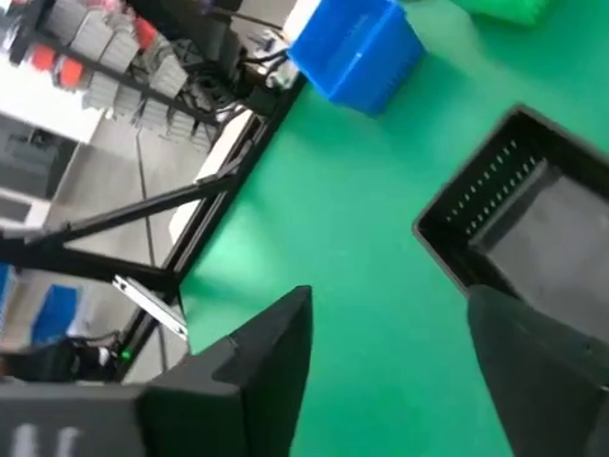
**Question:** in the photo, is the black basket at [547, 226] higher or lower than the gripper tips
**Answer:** The black basket at [547, 226] is higher in the photo.

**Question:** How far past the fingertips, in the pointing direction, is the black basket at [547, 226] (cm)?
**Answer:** 17.7 cm in the pointing direction.

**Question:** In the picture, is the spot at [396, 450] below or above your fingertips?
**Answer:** The spot at [396, 450] appears below the fingertips in the picture.

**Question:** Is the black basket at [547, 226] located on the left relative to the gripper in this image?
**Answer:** No

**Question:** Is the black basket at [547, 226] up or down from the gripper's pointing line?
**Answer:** It's down.

